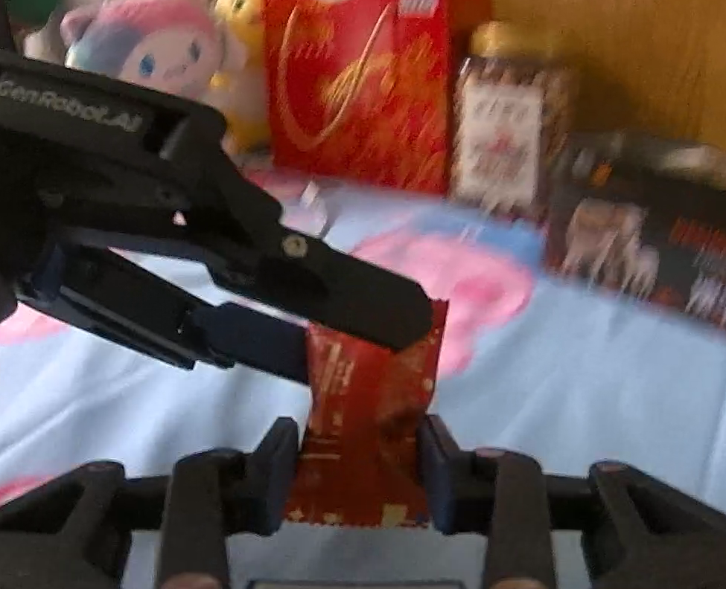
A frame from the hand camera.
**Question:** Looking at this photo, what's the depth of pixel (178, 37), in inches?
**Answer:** Pixel (178, 37) sits about 17.9 inches away.

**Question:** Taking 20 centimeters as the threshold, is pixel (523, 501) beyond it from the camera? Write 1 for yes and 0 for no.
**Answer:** 0

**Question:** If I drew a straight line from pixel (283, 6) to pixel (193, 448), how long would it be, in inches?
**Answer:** The distance is about 17.2 inches.

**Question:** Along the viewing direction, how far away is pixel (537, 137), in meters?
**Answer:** Looks like 0.389 meters.

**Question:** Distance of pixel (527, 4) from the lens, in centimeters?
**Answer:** I'd say 47.4 centimeters.

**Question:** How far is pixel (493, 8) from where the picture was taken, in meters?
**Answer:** Estimated at 0.455 meters.

